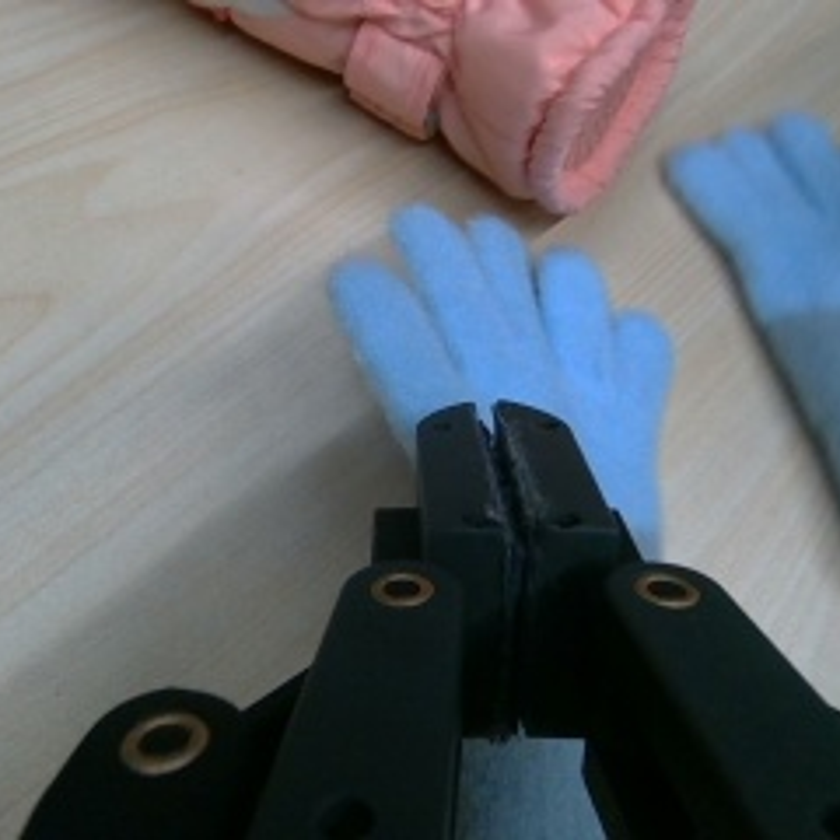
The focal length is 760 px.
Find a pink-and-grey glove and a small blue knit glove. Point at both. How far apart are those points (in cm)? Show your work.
Pink-and-grey glove: at (530, 78), depth ≈ 15.0 cm
Small blue knit glove: at (467, 334), depth ≈ 15.6 cm
Gap in the image plane ≈ 5.2 cm
Depth gap = 15.6 - 15.0 = 0.6 cm
Total distance = sqrt(gap in the image plane^2 + depth gap^2) = sqrt(5.2^2 + 0.6^2) = 5.2 cm
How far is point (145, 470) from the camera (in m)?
0.14
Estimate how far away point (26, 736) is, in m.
0.12
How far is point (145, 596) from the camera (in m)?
0.14
